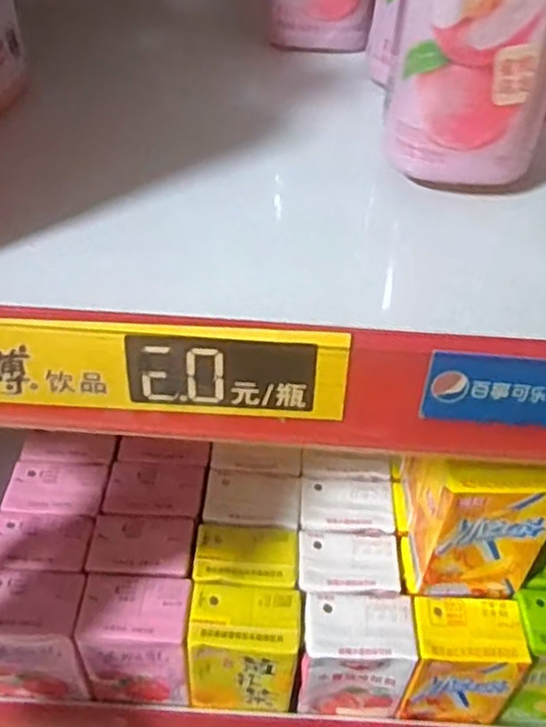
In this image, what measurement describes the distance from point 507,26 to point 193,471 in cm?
33.7

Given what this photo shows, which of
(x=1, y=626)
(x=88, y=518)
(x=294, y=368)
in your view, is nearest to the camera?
(x=294, y=368)

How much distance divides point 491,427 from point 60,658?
0.324 m

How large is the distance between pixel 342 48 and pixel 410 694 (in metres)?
0.381

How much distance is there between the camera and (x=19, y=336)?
0.676 feet

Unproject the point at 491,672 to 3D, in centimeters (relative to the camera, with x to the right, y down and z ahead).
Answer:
(12.9, 18.3, 41.4)

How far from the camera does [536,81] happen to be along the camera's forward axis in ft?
0.853

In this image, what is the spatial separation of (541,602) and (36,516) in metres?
0.321

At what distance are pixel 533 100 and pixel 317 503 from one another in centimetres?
29.0

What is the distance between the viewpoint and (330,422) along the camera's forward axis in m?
0.218

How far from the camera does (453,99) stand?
0.261 metres

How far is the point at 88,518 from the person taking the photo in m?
0.459

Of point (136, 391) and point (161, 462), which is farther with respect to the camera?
point (161, 462)

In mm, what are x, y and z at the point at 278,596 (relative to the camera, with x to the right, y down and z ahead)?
(3, 141, 426)

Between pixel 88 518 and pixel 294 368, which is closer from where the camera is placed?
pixel 294 368

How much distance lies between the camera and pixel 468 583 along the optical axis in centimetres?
42.8

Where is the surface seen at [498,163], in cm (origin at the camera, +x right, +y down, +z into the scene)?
(8.8, -7.8, 28.1)

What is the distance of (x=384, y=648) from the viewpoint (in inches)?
15.99

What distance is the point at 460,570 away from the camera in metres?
0.415

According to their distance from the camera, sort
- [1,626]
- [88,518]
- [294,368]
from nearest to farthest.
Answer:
[294,368] < [1,626] < [88,518]

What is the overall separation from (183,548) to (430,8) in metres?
0.331

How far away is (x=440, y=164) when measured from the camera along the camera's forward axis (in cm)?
28.0

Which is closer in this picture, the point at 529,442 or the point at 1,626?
the point at 529,442
